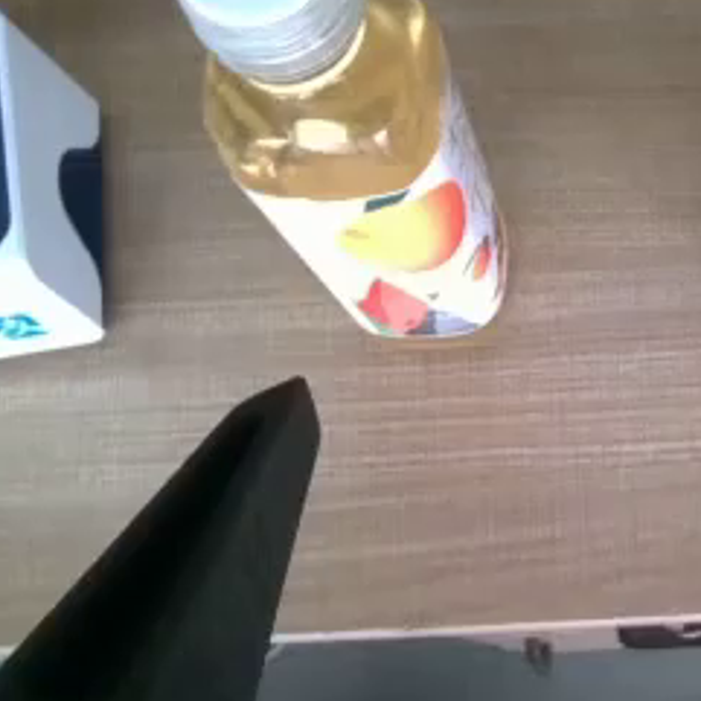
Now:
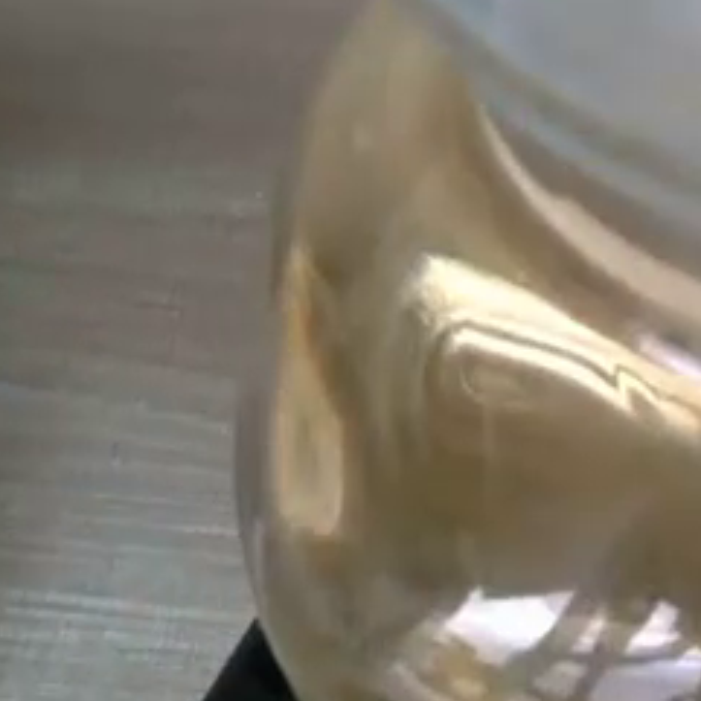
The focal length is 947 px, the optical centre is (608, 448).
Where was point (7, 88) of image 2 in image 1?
out of view
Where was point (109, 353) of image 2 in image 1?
[193, 129]
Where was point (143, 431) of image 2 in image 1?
[221, 164]
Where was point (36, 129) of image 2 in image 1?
[117, 13]
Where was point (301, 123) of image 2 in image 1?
out of view
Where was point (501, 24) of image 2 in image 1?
out of view
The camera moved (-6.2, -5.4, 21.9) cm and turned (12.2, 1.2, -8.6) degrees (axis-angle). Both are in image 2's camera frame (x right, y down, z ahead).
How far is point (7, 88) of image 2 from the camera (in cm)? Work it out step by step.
In image 1: out of view, so can't triangulate
Depth ≈ 24.0 cm
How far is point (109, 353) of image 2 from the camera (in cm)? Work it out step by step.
In image 1: (193, 129)
Lens distortion: small
Corrected for the turn = (193, 129) rotated by (-12.2, -1.2, 8.6) degrees = (227, 283)
Disparity in x = 227 - 109 = 118 px
Pixels from centre = 227 - 608 = -381 px
Depth = (focal length × move right - pixels from centre × move ahead) / disparity = (947 × (-6.2) - (-381) × 21.9) / 118 = (-5871.4 - (-8343.9)) / 118 = 2472.5 / 118 = 21.0 cm
